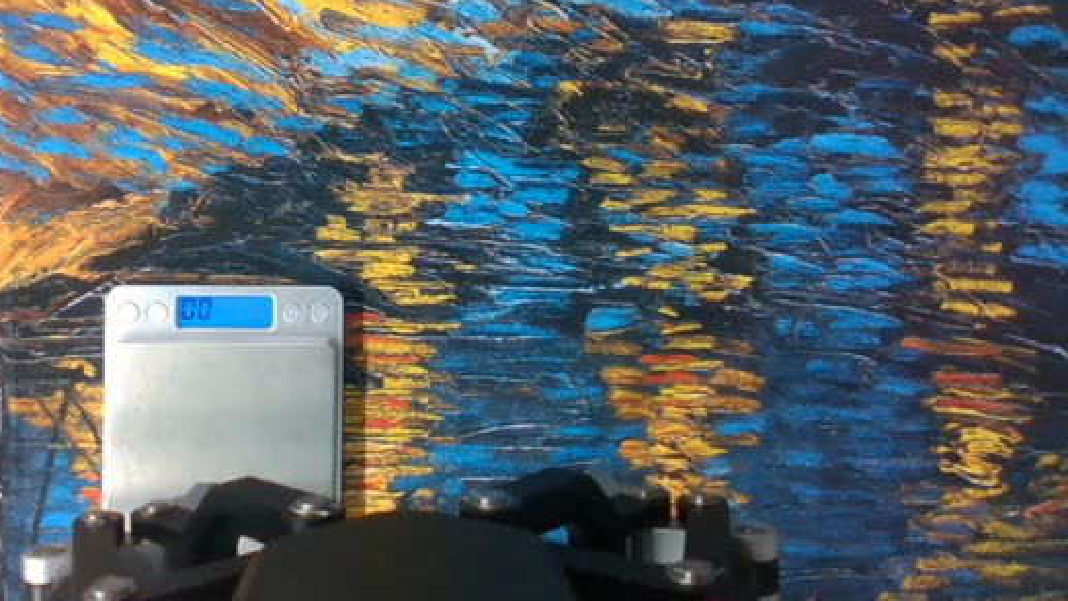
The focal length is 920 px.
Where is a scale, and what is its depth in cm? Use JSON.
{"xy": [222, 396], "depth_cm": 41.0}
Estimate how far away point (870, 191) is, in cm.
42.7
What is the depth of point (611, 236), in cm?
42.5
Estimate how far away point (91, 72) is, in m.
0.421
